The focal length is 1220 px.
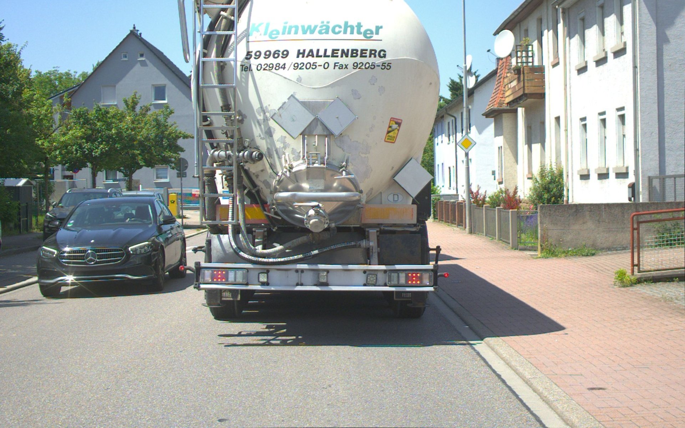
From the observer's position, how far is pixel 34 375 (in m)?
10.1

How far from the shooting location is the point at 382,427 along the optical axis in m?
7.90

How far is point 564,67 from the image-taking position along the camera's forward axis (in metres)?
38.4

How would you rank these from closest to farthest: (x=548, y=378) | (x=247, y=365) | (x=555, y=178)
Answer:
1. (x=548, y=378)
2. (x=247, y=365)
3. (x=555, y=178)

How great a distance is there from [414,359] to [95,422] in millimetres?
3726

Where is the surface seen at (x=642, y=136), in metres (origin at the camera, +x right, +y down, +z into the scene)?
(7.12, -1.71, 28.77)

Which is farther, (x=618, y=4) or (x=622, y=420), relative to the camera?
(x=618, y=4)

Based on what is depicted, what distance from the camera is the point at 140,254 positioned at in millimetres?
18421

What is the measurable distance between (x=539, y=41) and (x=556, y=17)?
2632 millimetres

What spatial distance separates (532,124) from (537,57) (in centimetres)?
252

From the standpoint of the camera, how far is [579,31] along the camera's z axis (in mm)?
35786

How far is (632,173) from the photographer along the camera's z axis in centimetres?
2979

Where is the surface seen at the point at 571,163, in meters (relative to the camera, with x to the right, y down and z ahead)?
(7.26, -1.44, 38.37)

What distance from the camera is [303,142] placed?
11453 millimetres

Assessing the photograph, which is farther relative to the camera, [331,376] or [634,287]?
[634,287]

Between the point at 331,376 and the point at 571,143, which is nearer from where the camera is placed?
the point at 331,376

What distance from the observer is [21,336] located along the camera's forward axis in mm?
13184

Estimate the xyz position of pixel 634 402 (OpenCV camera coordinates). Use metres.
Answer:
(2.07, 1.35, 8.61)

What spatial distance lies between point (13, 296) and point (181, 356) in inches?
347

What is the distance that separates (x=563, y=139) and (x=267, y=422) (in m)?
32.1

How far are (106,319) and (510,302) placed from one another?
524 centimetres

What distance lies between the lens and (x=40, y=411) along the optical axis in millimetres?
8395

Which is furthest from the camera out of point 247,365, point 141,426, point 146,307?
point 146,307
